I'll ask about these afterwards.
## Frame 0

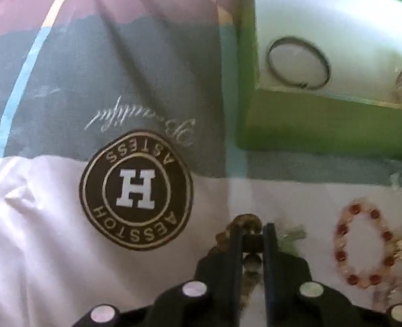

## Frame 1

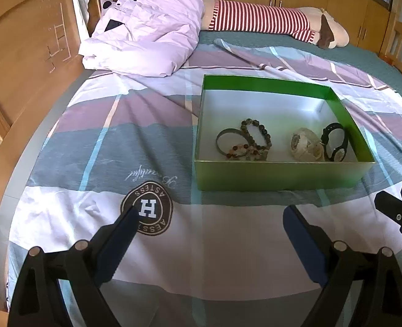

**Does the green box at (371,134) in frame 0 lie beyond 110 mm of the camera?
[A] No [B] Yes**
[B]

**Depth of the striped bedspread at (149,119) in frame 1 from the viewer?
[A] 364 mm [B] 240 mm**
[A]

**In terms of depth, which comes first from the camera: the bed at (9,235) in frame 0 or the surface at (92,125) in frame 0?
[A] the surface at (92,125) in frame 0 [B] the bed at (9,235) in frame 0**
[B]

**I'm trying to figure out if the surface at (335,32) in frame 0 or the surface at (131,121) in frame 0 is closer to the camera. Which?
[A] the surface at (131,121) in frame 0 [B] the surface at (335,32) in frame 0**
[A]

